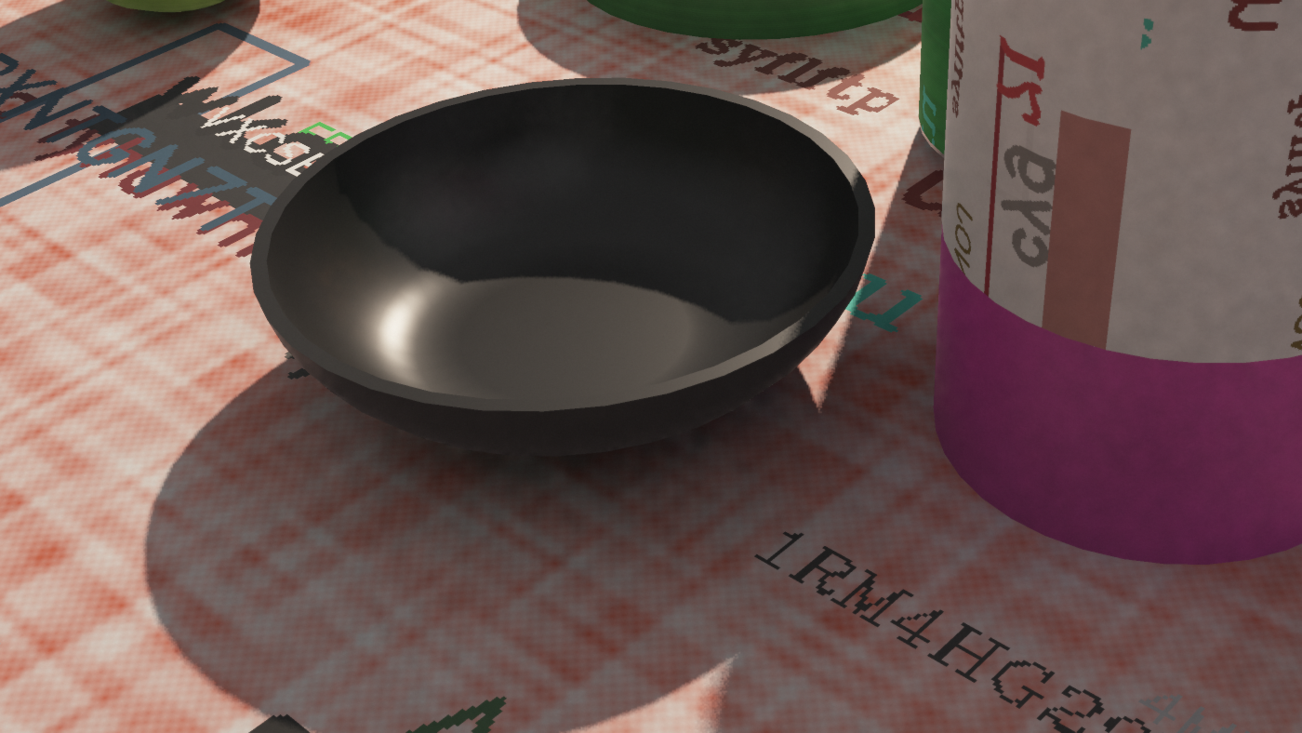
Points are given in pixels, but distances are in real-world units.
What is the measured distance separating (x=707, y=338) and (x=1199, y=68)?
0.123 metres

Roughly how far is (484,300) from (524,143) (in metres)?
0.039

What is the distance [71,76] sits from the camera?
0.449 m

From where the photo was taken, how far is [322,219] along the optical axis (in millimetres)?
343

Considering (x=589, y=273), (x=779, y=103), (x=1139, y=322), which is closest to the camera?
(x=1139, y=322)

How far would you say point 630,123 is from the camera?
0.367m

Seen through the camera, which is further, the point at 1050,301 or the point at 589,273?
the point at 589,273

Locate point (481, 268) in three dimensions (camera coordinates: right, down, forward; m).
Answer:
(-0.034, -0.020, 0.357)

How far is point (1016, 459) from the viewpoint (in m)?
0.286

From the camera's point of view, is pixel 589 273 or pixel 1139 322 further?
pixel 589 273

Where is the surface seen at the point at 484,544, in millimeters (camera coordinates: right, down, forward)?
(-28, 30, 296)

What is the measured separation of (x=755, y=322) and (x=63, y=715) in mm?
141

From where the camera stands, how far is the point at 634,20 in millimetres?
454

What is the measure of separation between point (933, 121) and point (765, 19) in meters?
0.074

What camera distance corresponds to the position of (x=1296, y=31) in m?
0.227

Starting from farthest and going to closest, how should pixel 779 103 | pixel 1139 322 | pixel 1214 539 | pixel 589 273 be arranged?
1. pixel 779 103
2. pixel 589 273
3. pixel 1214 539
4. pixel 1139 322

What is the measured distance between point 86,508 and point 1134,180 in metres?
0.185

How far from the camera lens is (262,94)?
435 millimetres

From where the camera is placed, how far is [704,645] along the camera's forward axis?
0.274m

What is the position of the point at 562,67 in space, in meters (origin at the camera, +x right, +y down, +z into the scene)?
(-0.022, -0.074, 0.437)

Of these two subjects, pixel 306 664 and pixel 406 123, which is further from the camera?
pixel 406 123

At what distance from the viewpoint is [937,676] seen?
266 mm

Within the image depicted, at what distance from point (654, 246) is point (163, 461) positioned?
106 millimetres
